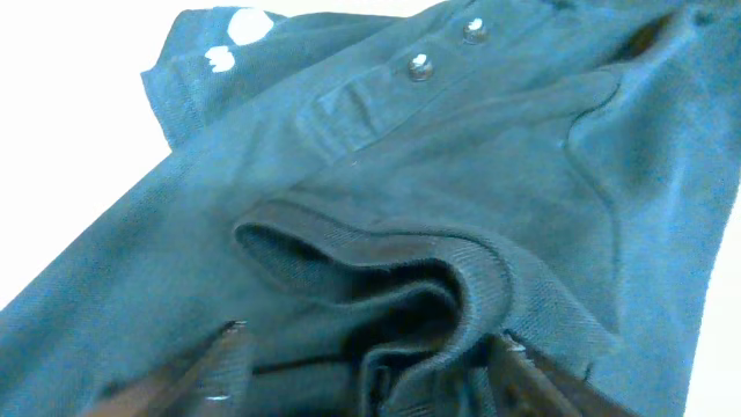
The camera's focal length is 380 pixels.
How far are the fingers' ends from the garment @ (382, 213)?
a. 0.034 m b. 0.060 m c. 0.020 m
b.

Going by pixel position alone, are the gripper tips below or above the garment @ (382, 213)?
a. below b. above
a.

